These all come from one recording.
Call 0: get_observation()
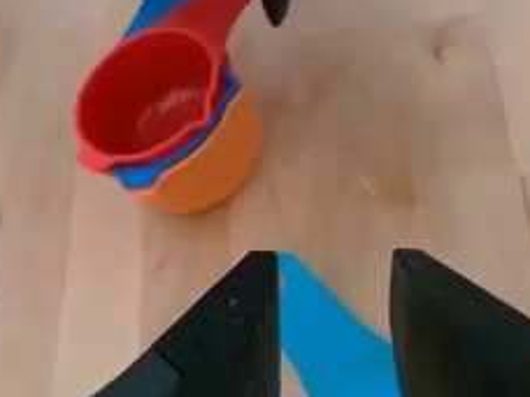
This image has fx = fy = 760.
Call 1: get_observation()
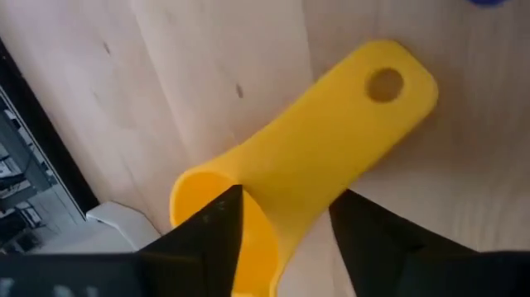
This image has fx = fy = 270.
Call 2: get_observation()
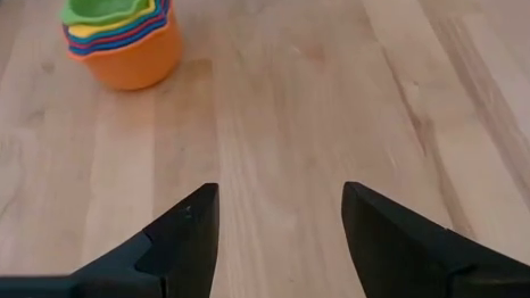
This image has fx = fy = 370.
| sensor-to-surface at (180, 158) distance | 263 millimetres |
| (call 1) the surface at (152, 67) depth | 149 millimetres |
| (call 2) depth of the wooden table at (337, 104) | 278 millimetres |
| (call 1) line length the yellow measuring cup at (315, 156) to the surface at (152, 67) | 111 millimetres |
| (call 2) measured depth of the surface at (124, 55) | 256 millimetres |
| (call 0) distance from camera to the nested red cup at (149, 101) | 370 millimetres |
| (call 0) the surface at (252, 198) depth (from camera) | 379 millimetres |
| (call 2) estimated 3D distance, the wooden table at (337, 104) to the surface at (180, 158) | 122 millimetres |
